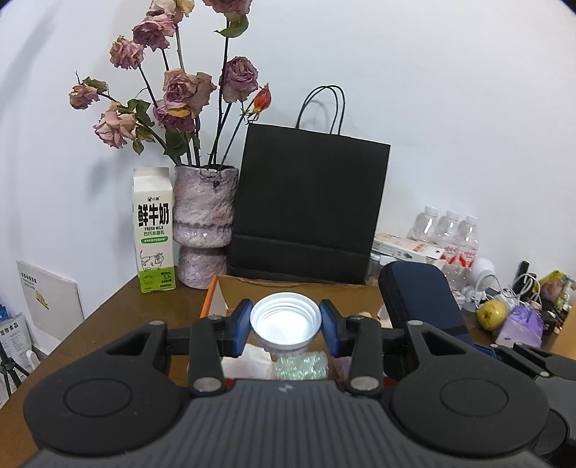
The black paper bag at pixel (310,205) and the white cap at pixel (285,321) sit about 34.4 centimeters from each other.
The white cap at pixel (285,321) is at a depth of 13.1 centimeters.
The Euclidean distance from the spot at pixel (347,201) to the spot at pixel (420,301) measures 30.3 centimeters.
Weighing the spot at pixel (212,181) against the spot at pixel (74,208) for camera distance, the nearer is the spot at pixel (212,181).
